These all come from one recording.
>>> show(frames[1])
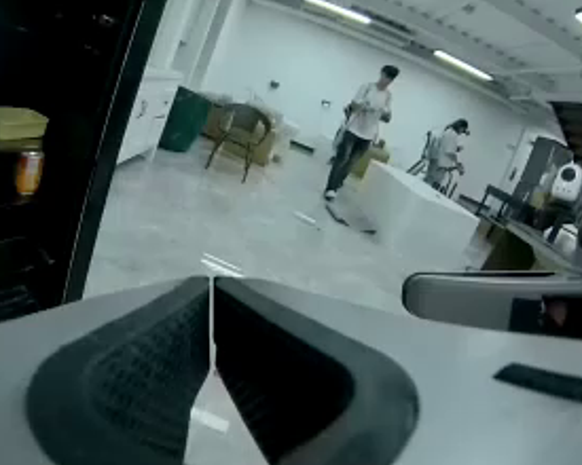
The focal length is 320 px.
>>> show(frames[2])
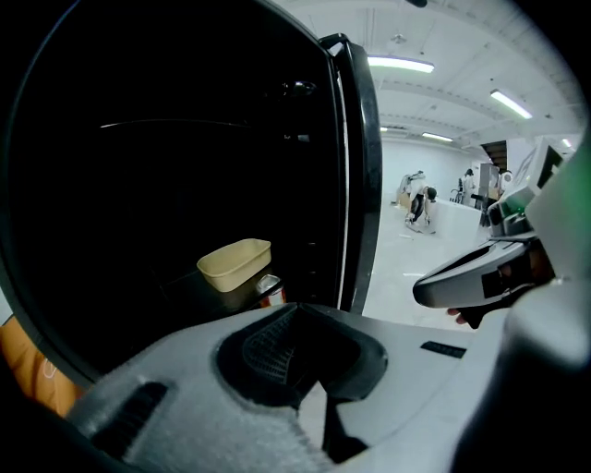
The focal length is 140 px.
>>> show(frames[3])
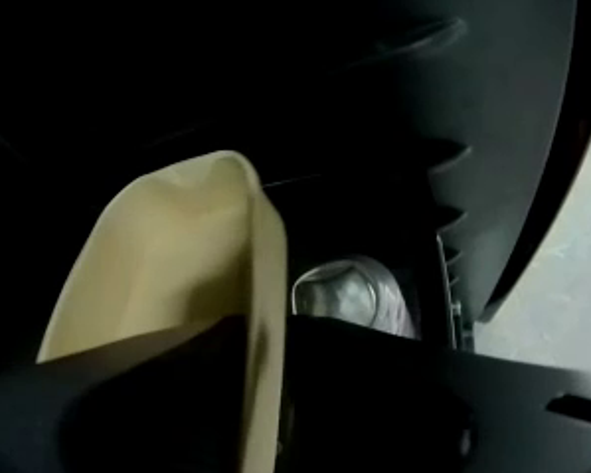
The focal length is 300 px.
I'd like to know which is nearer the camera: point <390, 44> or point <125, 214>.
Point <390, 44>
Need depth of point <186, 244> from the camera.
0.5ft
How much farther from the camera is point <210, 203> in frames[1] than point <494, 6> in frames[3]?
7.2ft
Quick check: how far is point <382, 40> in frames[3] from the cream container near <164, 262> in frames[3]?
0.5ft
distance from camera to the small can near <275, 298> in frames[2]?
1.0ft
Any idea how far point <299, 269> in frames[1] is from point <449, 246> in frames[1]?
5.9ft
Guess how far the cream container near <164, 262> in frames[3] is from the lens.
0.5ft
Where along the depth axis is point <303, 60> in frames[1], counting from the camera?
15.6ft
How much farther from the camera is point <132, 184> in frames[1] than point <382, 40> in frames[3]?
6.1ft
